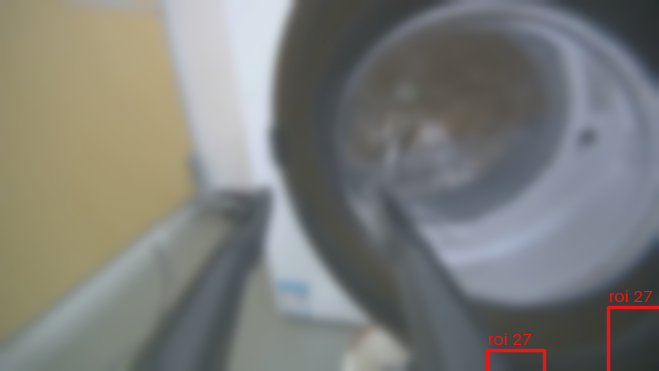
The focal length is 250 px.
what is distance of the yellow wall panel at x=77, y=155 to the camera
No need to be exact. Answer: About 639 mm.
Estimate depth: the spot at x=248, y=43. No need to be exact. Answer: About 343 mm.
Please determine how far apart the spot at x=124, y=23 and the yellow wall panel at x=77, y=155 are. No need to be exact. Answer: About 414 mm.
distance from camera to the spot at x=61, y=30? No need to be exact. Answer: About 567 mm.
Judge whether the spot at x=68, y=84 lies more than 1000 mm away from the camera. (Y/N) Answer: N.
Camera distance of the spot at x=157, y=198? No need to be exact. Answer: About 893 mm.
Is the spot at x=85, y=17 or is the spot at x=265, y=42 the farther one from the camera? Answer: The spot at x=85, y=17.
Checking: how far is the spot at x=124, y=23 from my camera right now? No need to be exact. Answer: About 712 mm.
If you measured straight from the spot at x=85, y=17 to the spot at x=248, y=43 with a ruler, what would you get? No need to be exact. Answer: About 636 mm.
